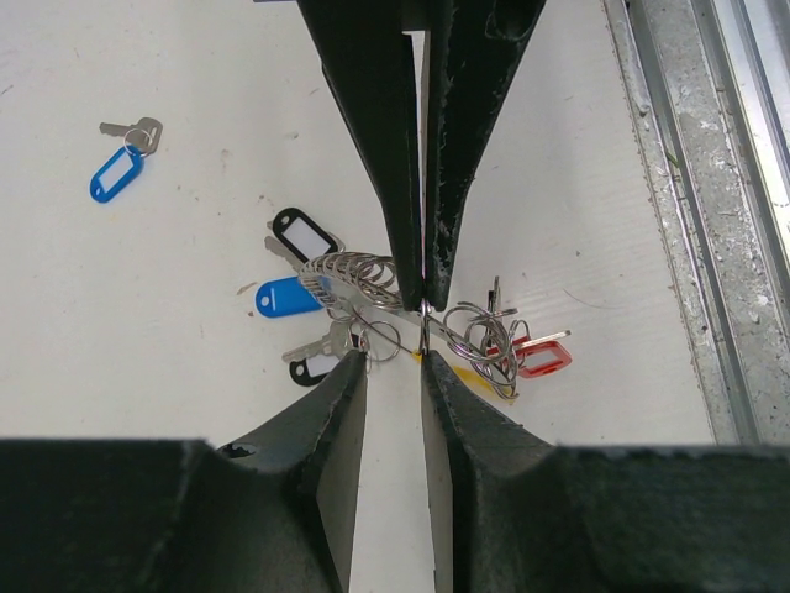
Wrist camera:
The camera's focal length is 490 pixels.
Estimate the blue tag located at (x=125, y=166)'s position minus the fingertip point, component-wise along the camera axes x right, y down, z forward, in centimeters.
(-18.5, -11.0, 17.9)
Locate the blue-tagged key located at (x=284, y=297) relative to the gripper fingertips. Express the answer as x, y, z in centimeters on the camera axes x right, y down, z forward.
(-6.6, -2.1, 13.8)
